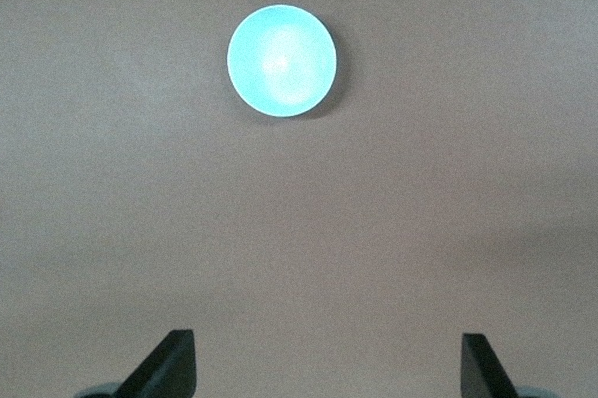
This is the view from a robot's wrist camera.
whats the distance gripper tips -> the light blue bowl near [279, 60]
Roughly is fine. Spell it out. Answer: Forty-two centimetres
